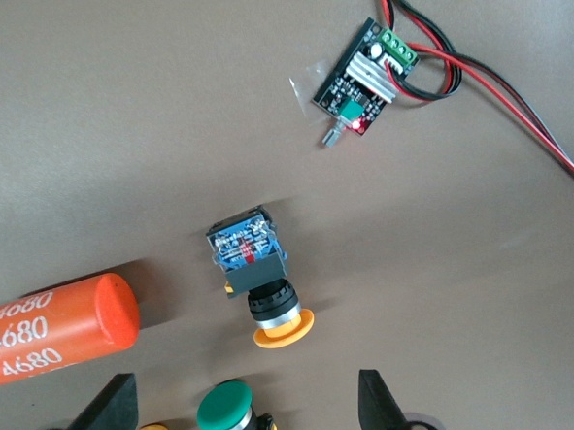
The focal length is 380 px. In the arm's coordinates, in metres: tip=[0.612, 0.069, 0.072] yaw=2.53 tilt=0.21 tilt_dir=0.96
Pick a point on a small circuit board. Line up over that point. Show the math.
Small circuit board: pixel (355, 91)
Spot straight below the gripper: (255, 317)
Offset right in the picture ≈ 0.057 m
Offset up in the picture ≈ 0.122 m
Picture right, in the arm's axes = (cos(yaw), sin(yaw)) = (cos(2.53), sin(2.53)) = (-0.819, 0.574)
Picture up, in the arm's axes = (-sin(yaw), cos(yaw)) = (-0.574, -0.819)
Move = offset right · picture right + offset up · picture up = 0.057 · (-0.819, 0.574) + 0.122 · (-0.574, -0.819) = (-0.117, -0.067) m
Target = tip + move = (0.612, 0.069) + (-0.117, -0.067) = (0.495, 0.002) m
Distance to move = √((-0.117)² + (-0.067)²) = 0.135 m
Lined up before the move (within 0.02 m)? 0.135 ≥ 0.02, so no
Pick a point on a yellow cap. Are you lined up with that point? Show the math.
Yellow cap: pixel (278, 337)
Spot straight below the gripper: (255, 317)
Offset right in the picture ≈ 0.012 m
Offset up in the picture ≈ -0.014 m
Picture right, in the arm's axes = (cos(yaw), sin(yaw)) = (cos(2.53), sin(2.53)) = (-0.819, 0.574)
Picture up, in the arm's axes = (-sin(yaw), cos(yaw)) = (-0.574, -0.819)
Move = offset right · picture right + offset up · picture up = 0.012 · (-0.819, 0.574) + (-0.014) · (-0.574, -0.819) = (-0.002, 0.018) m
Target = tip + move = (0.612, 0.069) + (-0.002, 0.018) = (0.610, 0.087) m
Distance to move = √((-0.002)² + 0.018²) = 0.018 m
Lined up (within 0.02 m)? 0.018 < 0.02, so yes
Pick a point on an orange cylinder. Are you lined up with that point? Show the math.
Orange cylinder: pixel (60, 327)
Spot straight below the gripper: (255, 317)
Offset right in the picture ≈ -0.106 m
Offset up in the picture ≈ 0.003 m
Picture right, in the arm's axes = (cos(yaw), sin(yaw)) = (cos(2.53), sin(2.53)) = (-0.819, 0.574)
Picture up, in the arm's axes = (-sin(yaw), cos(yaw)) = (-0.574, -0.819)
Move = offset right · picture right + offset up · picture up = -0.106 · (-0.819, 0.574) + 0.003 · (-0.574, -0.819) = (0.085, -0.063) m
Target = tip + move = (0.612, 0.069) + (0.085, -0.063) = (0.697, 0.006) m
Distance to move = √(0.085² + (-0.063)²) = 0.106 m
Lined up (within 0.02 m)? 0.106 ≥ 0.02, so no
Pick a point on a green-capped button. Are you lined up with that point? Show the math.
Green-capped button: pixel (224, 407)
Spot straight below the gripper: (255, 317)
Offset right in the picture ≈ -0.023 m
Offset up in the picture ≈ -0.068 m
Picture right, in the arm's axes = (cos(yaw), sin(yaw)) = (cos(2.53), sin(2.53)) = (-0.819, 0.574)
Picture up, in the arm's axes = (-sin(yaw), cos(yaw)) = (-0.574, -0.819)
Move = offset right · picture right + offset up · picture up = -0.023 · (-0.819, 0.574) + (-0.068) · (-0.574, -0.819) = (0.058, 0.042) m
Target = tip + move = (0.612, 0.069) + (0.058, 0.042) = (0.670, 0.111) m
Distance to move = √(0.058² + 0.042²) = 0.072 m
Lined up (within 0.02 m)? 0.072 ≥ 0.02, so no
